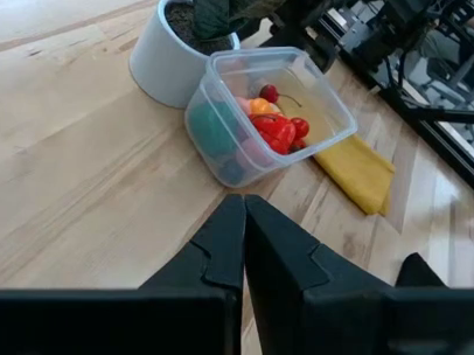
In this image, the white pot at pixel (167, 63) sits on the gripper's left.
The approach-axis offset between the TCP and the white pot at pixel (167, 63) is 27.1 cm.
